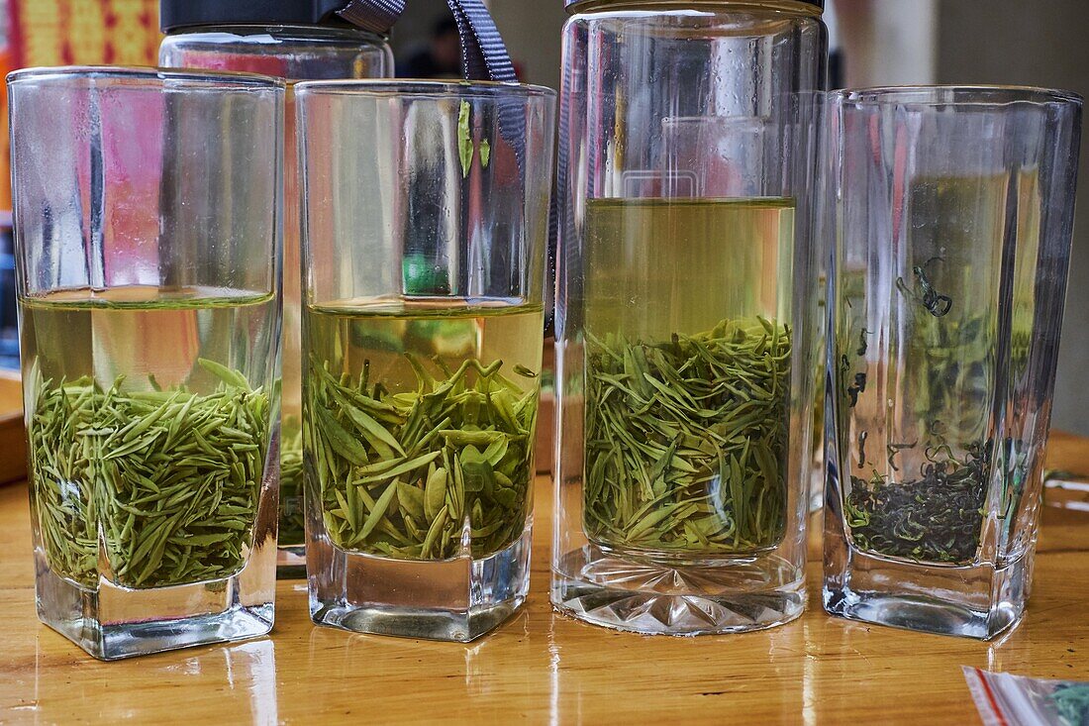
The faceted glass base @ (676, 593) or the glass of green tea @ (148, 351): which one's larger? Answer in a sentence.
The glass of green tea is bigger in reality.
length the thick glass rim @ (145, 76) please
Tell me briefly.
6.5 cm.
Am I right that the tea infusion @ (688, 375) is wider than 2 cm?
Yes.
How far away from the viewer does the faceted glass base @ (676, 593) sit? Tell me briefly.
Around 46.9 cm.
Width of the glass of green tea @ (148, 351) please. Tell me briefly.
About 6.2 cm, judging by the image.
